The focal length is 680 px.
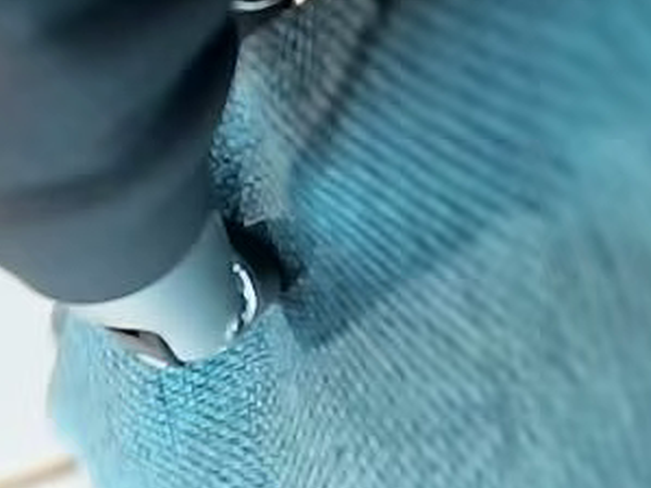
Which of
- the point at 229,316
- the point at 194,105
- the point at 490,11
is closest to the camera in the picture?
the point at 194,105

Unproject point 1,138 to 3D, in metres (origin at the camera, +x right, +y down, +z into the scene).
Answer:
(-0.030, -0.010, 0.060)

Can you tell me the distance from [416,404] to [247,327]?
40 mm

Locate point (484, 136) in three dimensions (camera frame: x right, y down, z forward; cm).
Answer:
(2.3, -1.5, 10.5)

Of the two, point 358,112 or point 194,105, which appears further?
point 358,112

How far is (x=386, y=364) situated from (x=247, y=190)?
0.05m

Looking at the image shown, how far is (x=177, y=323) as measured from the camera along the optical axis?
132 millimetres

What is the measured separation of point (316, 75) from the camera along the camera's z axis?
12.5cm

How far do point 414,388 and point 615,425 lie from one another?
34 mm

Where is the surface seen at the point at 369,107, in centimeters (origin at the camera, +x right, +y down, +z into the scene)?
(0.7, -2.3, 11.8)

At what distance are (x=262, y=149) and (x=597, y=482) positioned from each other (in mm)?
84

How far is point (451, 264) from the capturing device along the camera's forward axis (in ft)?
0.38

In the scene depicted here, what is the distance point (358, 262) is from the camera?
0.13 m

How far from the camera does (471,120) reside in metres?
0.10

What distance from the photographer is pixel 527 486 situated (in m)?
0.12

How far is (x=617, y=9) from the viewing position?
9.4 cm

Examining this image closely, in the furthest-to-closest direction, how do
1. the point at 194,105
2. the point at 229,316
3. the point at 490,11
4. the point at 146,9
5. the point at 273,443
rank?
the point at 273,443 > the point at 229,316 > the point at 490,11 > the point at 194,105 > the point at 146,9

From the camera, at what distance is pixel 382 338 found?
131 mm

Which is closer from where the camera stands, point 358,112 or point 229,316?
point 358,112

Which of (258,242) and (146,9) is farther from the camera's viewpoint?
(258,242)

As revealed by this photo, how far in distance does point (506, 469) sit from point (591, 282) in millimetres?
38

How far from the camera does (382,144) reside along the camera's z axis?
118 millimetres
